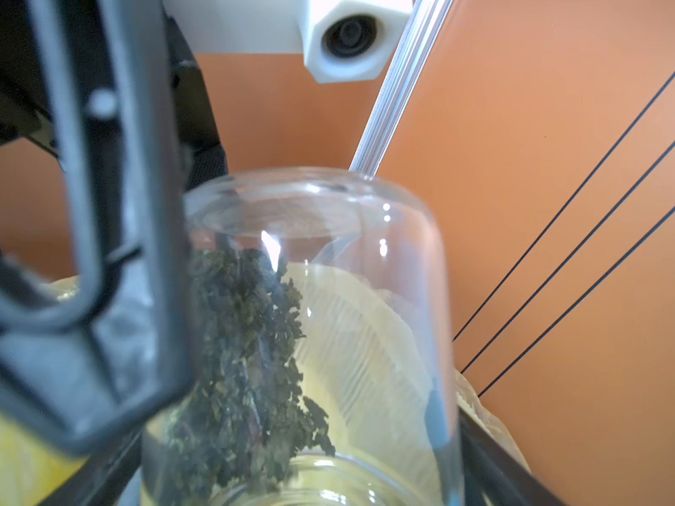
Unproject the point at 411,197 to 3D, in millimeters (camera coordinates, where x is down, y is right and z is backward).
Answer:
(-97, 135, -554)

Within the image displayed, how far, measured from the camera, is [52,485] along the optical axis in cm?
13.0

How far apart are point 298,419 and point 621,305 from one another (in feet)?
1.423

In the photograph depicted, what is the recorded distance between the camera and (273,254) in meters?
0.070

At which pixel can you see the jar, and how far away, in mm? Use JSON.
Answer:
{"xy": [322, 306], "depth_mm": 72}

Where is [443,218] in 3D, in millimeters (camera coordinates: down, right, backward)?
(-57, 181, -526)

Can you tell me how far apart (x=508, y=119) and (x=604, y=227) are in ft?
0.591

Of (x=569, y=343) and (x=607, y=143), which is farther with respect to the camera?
(x=569, y=343)

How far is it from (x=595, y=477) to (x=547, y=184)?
326mm

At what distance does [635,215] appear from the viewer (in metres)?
0.349

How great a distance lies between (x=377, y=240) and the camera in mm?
82

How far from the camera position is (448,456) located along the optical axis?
0.080 m

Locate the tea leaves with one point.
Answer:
(247, 350)

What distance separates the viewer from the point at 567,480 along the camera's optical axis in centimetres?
39.2

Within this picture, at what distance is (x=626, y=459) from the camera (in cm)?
35.5

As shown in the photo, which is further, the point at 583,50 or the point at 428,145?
the point at 428,145

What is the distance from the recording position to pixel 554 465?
402 millimetres

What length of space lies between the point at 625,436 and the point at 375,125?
55.3 cm

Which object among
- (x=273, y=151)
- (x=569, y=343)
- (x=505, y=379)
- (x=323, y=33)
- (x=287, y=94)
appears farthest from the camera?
(x=273, y=151)
